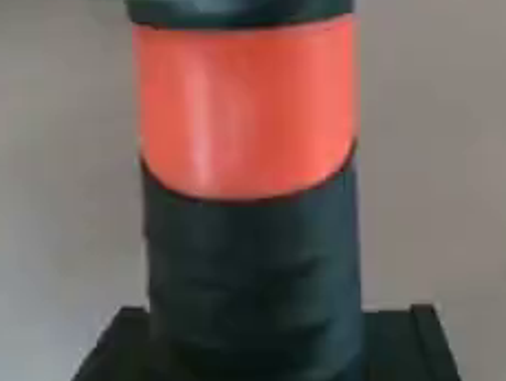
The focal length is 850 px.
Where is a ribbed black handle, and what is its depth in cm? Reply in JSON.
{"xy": [254, 280], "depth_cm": 9.8}
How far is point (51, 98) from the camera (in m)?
0.267
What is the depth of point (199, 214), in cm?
9.7
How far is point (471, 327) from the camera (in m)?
0.334
